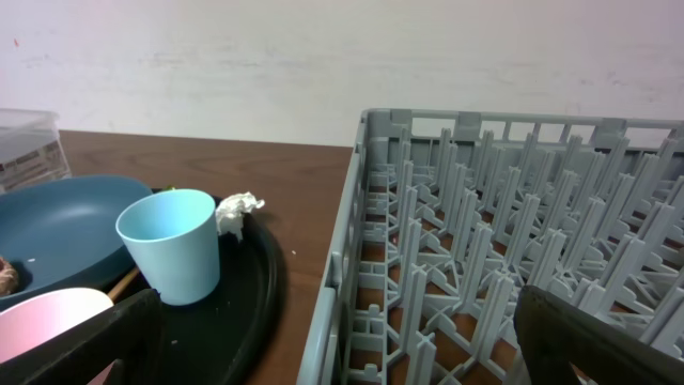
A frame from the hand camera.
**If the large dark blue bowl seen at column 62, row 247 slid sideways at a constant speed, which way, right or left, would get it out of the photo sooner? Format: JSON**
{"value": "left"}

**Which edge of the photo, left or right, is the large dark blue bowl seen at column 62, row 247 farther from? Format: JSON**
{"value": "right"}

